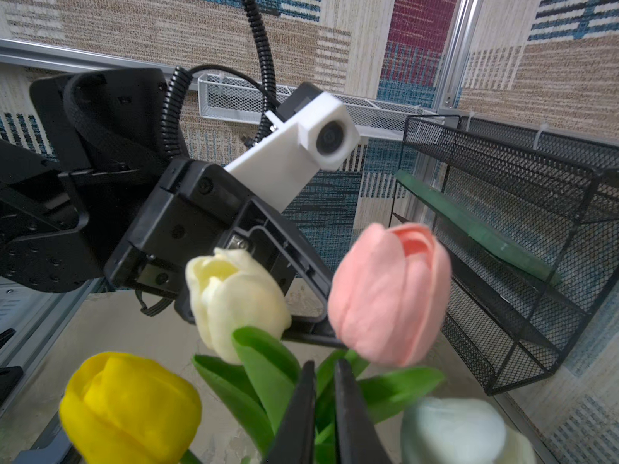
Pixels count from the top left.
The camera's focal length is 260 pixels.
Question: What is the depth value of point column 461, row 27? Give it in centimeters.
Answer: 51

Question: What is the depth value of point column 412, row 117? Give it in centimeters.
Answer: 47

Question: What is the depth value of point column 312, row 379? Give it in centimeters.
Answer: 8

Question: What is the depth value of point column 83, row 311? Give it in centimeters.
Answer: 52

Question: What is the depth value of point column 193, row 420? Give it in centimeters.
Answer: 9

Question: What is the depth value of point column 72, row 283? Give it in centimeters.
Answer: 16

